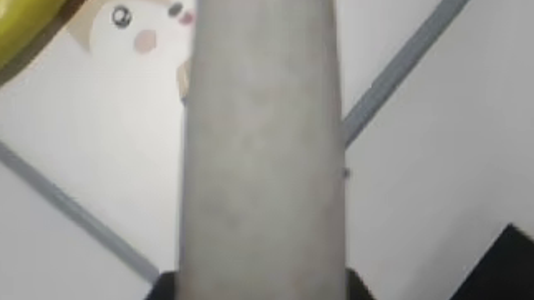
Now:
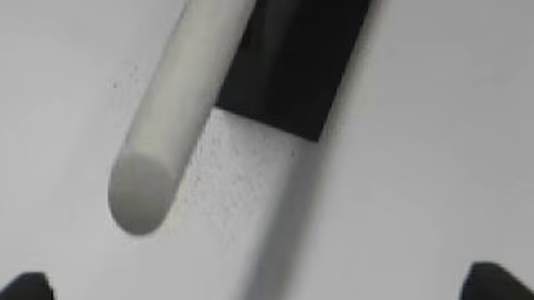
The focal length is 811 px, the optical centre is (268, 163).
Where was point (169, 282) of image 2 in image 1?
out of view
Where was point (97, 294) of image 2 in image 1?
out of view
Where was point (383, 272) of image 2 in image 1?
out of view
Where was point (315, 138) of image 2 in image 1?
out of view
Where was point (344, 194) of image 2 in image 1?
out of view
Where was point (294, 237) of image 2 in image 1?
out of view
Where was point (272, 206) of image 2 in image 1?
out of view
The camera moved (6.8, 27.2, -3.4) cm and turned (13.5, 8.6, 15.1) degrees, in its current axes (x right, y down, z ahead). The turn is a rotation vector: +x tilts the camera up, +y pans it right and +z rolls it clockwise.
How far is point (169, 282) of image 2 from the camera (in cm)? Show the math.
In image 1: out of view, so can't triangulate
Depth: about 35.0 cm
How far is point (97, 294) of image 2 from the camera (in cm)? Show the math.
In image 1: out of view, so can't triangulate
Depth: about 34.8 cm
